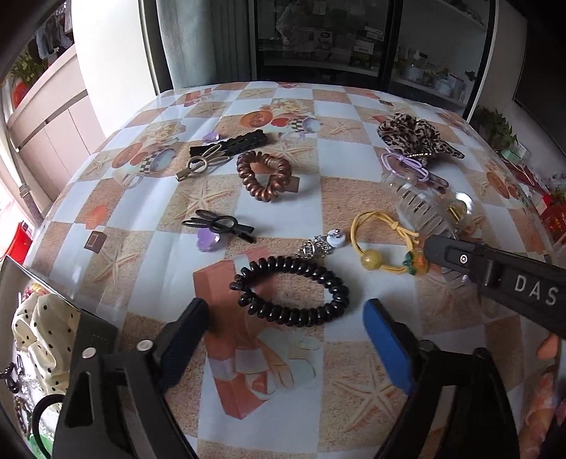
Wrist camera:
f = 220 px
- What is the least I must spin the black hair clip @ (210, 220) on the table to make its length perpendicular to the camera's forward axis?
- 19°
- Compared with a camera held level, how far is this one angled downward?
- 54°
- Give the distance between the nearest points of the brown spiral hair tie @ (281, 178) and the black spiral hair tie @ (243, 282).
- 4.8 centimetres
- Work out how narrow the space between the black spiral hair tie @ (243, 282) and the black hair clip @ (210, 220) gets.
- 1.9 centimetres
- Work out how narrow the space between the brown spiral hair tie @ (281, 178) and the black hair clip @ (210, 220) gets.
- 2.3 centimetres
